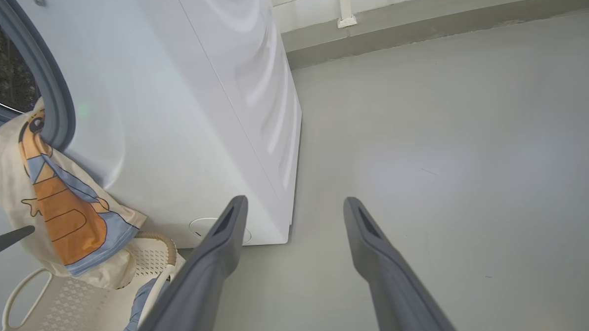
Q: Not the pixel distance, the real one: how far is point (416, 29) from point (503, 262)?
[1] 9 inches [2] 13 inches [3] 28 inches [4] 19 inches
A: [3]
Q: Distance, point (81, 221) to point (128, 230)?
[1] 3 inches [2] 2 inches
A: [2]
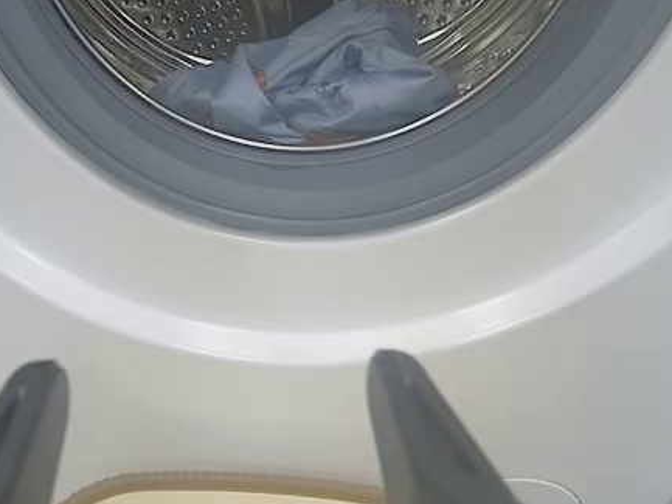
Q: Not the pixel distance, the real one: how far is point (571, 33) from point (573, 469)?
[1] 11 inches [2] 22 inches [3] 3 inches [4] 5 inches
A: [1]
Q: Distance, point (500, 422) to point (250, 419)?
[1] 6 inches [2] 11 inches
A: [1]
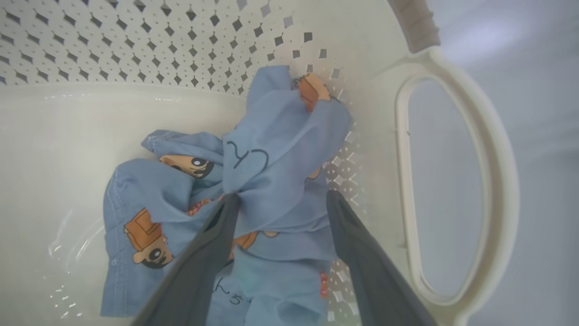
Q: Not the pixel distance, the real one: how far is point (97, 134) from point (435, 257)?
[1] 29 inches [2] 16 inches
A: [2]
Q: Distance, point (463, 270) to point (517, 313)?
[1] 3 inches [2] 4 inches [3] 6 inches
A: [2]
